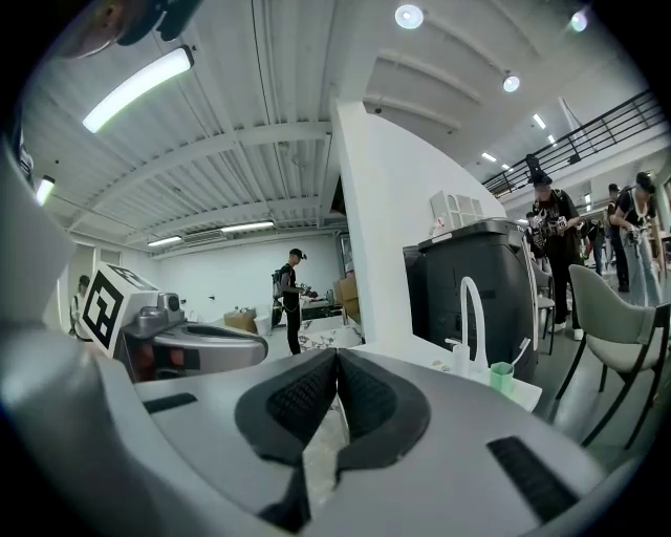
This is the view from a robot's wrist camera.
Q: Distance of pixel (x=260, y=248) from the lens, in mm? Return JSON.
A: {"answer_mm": 3863}
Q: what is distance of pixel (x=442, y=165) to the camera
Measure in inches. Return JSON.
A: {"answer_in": 88.5}
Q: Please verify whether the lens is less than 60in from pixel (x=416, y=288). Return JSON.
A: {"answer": true}
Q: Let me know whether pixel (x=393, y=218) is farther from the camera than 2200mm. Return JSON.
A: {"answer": false}
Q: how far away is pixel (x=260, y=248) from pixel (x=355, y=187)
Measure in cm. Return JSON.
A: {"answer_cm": 368.0}
